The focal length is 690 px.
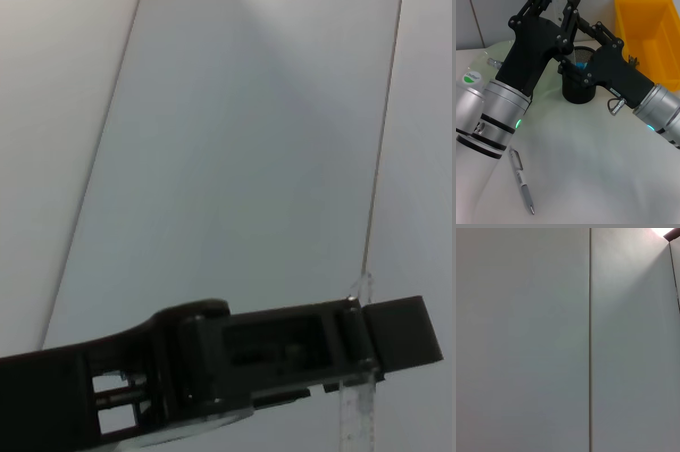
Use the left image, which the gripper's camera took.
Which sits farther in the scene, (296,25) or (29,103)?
(29,103)

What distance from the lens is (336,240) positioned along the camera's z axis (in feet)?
1.99

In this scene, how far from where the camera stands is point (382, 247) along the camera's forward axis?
57.5cm

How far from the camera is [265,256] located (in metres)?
0.65

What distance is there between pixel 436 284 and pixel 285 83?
0.28 m

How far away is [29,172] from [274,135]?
318 millimetres

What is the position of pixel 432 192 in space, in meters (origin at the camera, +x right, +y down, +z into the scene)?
(0.164, -0.027, 0.565)

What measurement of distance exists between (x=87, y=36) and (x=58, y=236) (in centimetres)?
27.1

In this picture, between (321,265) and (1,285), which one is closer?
(321,265)

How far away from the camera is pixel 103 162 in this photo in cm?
88.9

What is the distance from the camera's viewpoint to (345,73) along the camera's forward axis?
67.1cm

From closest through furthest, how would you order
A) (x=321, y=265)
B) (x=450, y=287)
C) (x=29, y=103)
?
(x=450, y=287) < (x=321, y=265) < (x=29, y=103)

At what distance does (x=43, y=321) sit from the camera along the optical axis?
2.725 ft

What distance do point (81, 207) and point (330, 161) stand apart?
37.4cm

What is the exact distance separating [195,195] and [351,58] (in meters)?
0.21

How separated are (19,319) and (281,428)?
0.38 metres

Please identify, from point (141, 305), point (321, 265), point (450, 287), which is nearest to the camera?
point (450, 287)

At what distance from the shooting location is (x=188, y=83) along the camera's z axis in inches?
32.73

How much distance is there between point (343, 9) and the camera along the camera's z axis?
0.70 meters

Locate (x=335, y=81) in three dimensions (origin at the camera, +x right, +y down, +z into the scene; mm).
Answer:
(105, -139, 674)

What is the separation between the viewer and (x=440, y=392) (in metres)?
0.50

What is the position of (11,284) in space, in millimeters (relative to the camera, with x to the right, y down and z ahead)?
(-254, 69, 802)

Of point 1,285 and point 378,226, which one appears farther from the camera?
point 1,285
